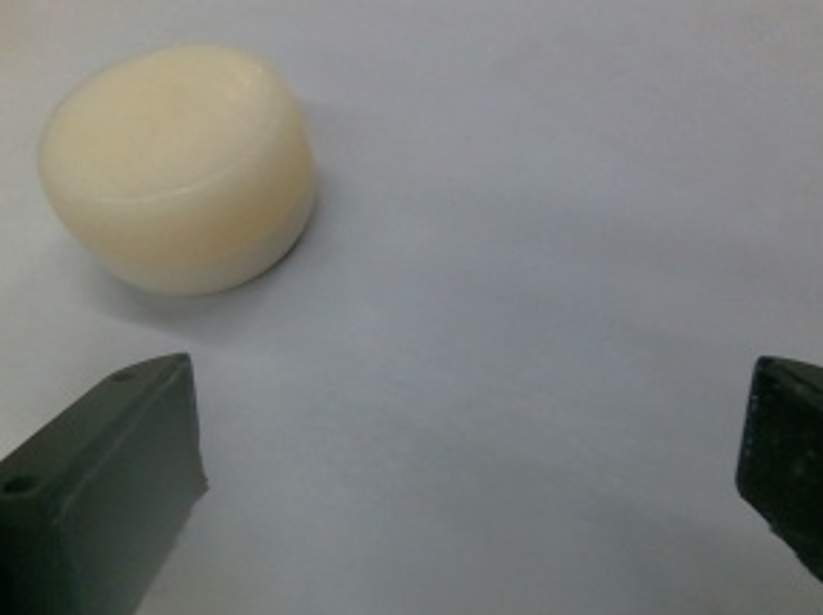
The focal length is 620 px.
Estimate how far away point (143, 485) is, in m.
0.079
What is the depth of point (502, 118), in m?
0.192
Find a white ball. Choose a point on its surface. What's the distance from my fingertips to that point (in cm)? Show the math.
Where the fingertips would meet: at (460, 377), depth ≈ 11.2 cm
White ball: at (175, 149), depth ≈ 14.6 cm
Ahead = object depth - fingertip depth = 14.6 - 11.2 = 3.4 cm
Right of the fingertips ≈ -6.5 cm
Down from the fingertips ≈ -5.2 cm
Total distance = sqrt(ahead^2 + right^2 + down^2) = sqrt(3.4^2 + (-6.5)^2 + (-5.2)^2) = 9.0 cm
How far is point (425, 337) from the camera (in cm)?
15.6
